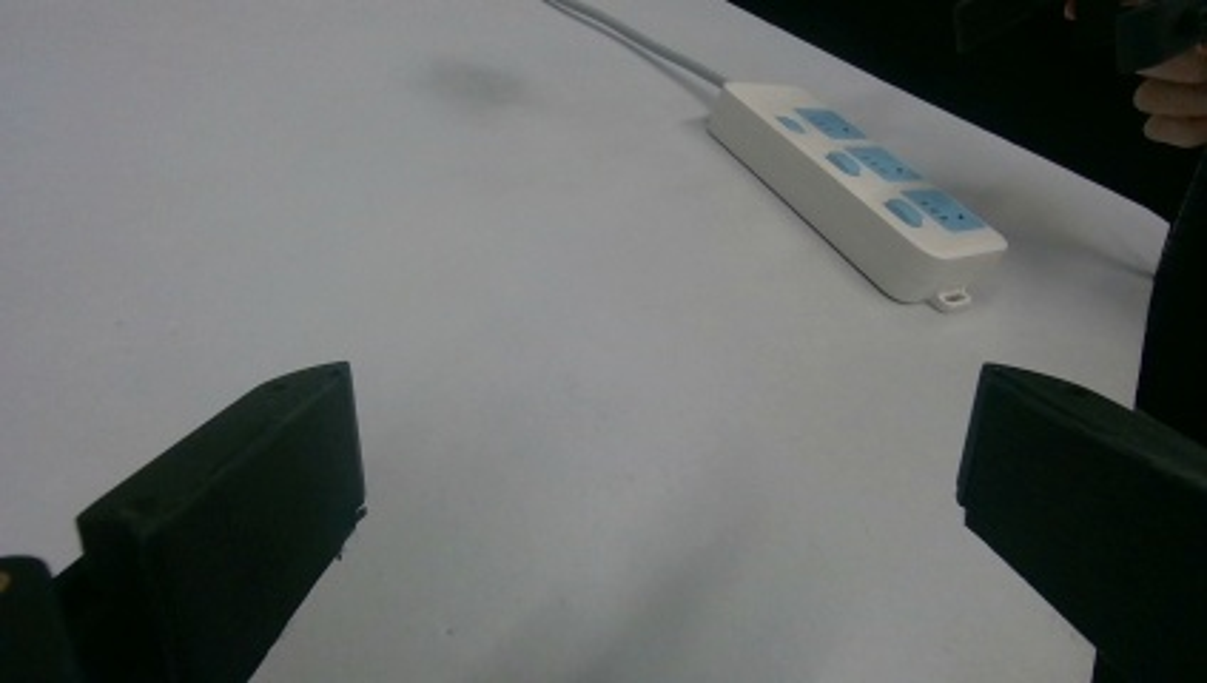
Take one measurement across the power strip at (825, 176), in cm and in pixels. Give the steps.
Physical size ~ 17.0 cm
Opposite edges: (717, 98), (970, 282)
Size in pixels = sqrt((970 - 717)**2 + (282 - 98)**2) = 313 px
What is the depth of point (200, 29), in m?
0.30
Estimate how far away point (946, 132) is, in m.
0.50
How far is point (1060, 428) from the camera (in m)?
0.07
